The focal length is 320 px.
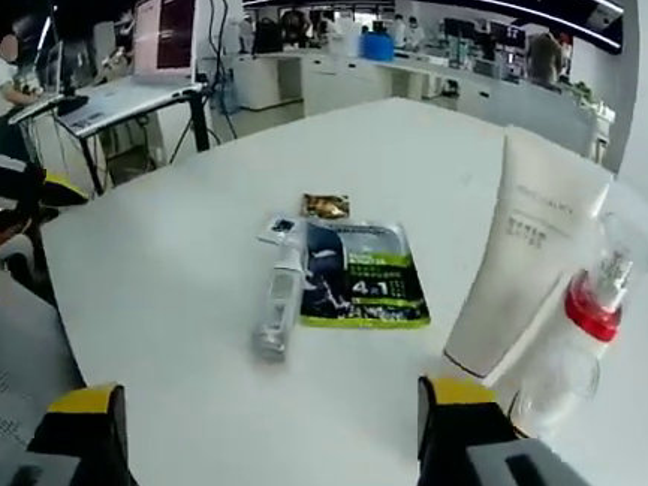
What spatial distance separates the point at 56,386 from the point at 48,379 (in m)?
0.01

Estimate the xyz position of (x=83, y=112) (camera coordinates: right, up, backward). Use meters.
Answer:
(-0.489, 0.281, -0.474)

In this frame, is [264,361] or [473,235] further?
[473,235]

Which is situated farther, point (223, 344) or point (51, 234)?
point (51, 234)

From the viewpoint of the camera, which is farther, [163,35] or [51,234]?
[163,35]

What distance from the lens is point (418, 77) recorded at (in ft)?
9.27

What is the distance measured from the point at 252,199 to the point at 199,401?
0.29 meters

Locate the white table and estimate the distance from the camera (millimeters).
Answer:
(199,413), 188 millimeters

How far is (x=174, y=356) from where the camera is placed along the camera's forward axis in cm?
22.4

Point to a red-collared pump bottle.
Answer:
(564, 352)

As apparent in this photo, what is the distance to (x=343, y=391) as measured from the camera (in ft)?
0.70

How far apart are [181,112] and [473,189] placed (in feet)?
6.16

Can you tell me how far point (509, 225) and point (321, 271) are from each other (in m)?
0.20

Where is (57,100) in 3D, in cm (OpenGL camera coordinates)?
(-104.4, 59.7, -83.4)

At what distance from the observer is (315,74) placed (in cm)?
271.2

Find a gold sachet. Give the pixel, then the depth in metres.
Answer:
[319,205], 0.415 metres

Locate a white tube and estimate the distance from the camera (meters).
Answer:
(521, 262), 0.144 meters

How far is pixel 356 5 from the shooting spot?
4.48 meters

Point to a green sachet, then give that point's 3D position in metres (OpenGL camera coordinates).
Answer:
(364,274), at (0.041, -0.031, -0.311)

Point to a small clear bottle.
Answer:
(279, 299)

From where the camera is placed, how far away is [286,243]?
345 mm

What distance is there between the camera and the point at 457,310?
280 mm

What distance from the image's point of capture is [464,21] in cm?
374.2
